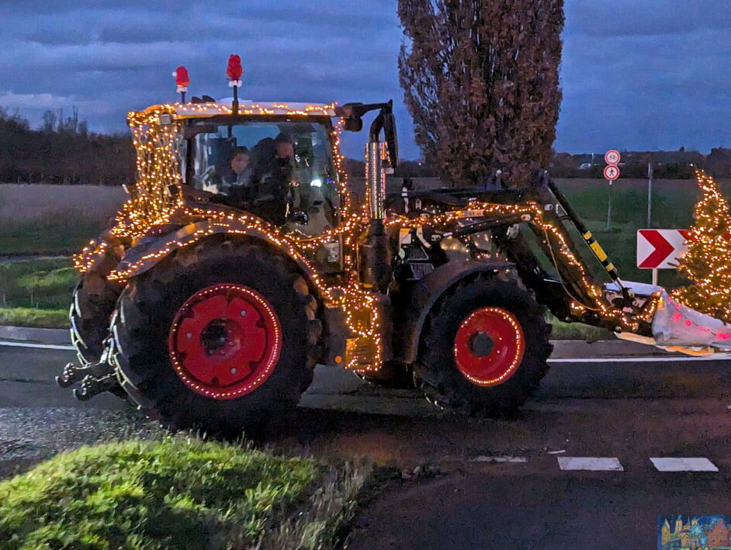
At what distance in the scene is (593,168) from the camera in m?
46.8

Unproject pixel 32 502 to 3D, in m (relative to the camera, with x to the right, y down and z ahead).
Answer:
(-1.58, 1.08, 4.22)

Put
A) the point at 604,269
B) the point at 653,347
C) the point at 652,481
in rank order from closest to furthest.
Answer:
1. the point at 652,481
2. the point at 604,269
3. the point at 653,347

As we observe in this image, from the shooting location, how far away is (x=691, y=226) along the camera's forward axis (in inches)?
473

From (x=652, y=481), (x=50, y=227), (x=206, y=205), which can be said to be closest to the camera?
(x=652, y=481)

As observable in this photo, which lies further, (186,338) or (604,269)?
(604,269)

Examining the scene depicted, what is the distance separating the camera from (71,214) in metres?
25.9

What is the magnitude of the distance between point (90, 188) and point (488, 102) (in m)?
18.1

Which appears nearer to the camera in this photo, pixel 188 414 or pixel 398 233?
pixel 188 414

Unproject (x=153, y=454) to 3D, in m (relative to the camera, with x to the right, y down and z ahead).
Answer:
(-1.27, 1.07, 5.31)

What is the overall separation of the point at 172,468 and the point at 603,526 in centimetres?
242

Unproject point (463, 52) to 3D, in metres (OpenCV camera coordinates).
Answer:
(1.43, -3.25, 12.91)

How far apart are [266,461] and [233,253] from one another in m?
1.63

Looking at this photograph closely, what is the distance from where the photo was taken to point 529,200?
317 inches

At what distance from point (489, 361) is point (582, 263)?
146 cm

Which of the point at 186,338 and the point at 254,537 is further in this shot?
the point at 186,338

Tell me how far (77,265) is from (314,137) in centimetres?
225

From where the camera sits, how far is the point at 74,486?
4.52m

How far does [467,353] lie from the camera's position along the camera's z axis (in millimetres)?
7352

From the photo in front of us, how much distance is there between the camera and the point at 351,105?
695 centimetres

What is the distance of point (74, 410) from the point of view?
7.22 meters

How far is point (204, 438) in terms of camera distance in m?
6.11

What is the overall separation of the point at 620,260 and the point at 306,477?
1808cm
